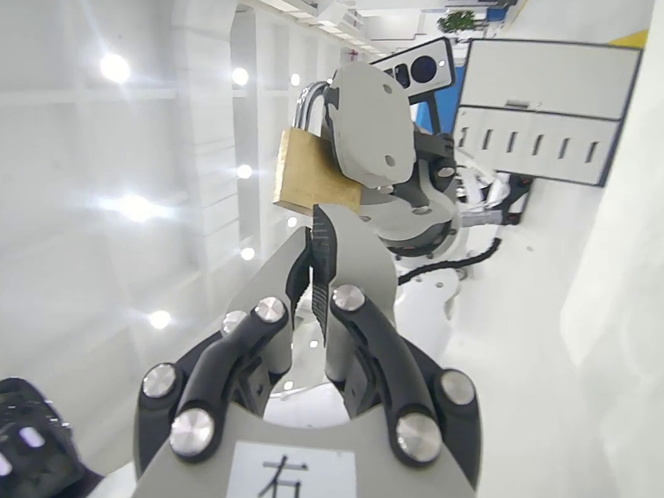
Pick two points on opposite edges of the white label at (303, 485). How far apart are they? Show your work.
Actual span ≈ 2.3 cm
Edges: (230, 479), (356, 491)
Span in pixels = √((356 − 230)² + (491 − 479)²) = 127 px
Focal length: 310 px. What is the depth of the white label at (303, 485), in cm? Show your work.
Depth = focal length × actual span / span in pixels = 310 × 2.3 / 127 = 5.6 cm
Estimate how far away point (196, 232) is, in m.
4.609
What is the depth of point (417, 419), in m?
0.063
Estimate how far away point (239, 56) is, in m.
4.905
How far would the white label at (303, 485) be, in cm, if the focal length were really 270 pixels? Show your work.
Depth = focal length × actual span / span in pixels = 270 × 2.3 / 127 = 4.9 cm
